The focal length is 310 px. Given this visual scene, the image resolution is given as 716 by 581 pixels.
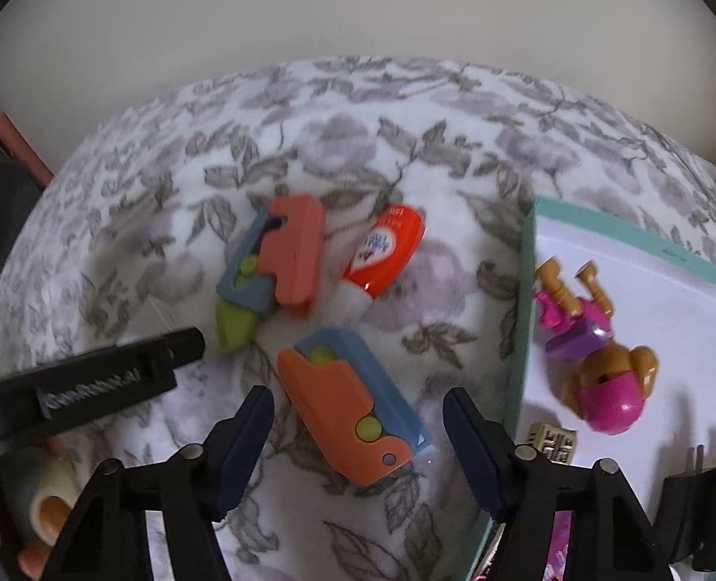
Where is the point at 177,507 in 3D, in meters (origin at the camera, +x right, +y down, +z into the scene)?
(-0.041, 0.048, 0.047)

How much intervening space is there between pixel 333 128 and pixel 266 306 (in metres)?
0.158

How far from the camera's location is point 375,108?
0.753ft

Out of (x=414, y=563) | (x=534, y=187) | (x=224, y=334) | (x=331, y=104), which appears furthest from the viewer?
(x=331, y=104)

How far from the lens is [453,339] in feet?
0.472

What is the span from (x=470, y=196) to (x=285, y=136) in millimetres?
156

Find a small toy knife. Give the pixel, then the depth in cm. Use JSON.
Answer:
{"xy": [349, 401], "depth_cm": 12.0}

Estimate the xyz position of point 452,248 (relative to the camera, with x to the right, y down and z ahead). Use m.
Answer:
(0.052, -0.024, 0.165)

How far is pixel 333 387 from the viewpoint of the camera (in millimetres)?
123

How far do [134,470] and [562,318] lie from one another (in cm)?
15.7

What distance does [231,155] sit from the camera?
0.236 metres

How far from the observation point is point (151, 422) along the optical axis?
0.146 m

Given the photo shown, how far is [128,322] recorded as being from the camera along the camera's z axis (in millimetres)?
181

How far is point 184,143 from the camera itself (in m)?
0.272

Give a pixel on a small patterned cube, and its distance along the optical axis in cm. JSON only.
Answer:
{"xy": [553, 444], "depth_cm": 9.9}

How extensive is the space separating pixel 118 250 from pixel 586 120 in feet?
1.486

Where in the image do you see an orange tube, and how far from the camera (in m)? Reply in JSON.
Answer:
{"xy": [385, 251], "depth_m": 0.148}

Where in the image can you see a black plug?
[701,496]

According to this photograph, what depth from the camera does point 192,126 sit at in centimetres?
28.8

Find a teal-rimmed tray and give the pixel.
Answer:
(530, 266)

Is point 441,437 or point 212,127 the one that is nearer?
point 441,437
